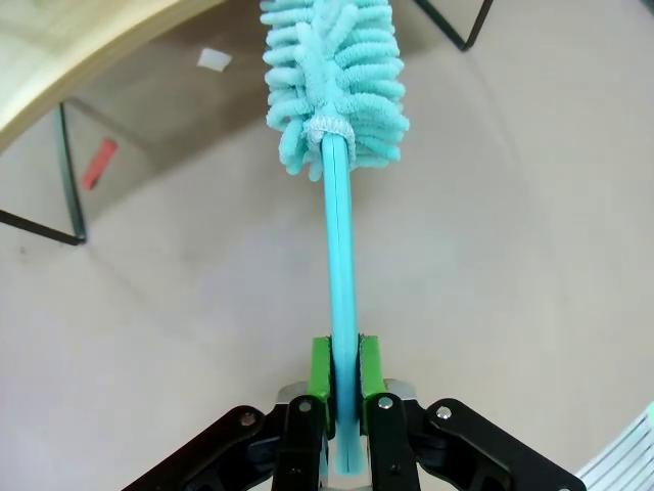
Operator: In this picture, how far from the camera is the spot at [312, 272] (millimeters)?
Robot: ~274 mm
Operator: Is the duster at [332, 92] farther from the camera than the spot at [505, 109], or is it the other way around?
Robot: the spot at [505, 109]
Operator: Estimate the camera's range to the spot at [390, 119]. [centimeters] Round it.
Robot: ~14 cm
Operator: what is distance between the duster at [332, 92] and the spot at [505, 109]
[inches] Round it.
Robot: ~9 in
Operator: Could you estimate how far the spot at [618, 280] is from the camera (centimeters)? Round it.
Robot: ~27 cm
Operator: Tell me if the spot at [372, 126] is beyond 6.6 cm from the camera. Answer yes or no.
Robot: yes
